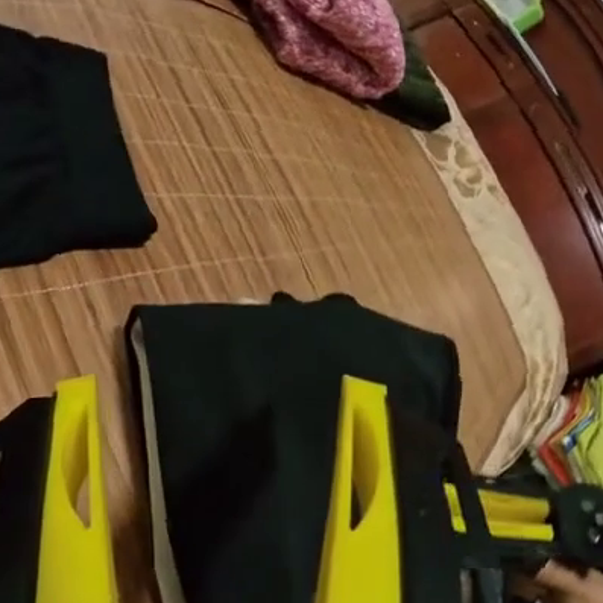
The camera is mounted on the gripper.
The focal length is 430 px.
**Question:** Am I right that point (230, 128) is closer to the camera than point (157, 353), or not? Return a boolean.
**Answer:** False

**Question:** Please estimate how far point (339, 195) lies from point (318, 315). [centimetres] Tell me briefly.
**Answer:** About 29.9 cm apart.

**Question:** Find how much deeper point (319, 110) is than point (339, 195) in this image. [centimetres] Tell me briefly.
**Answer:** Something like 8.5 cm.

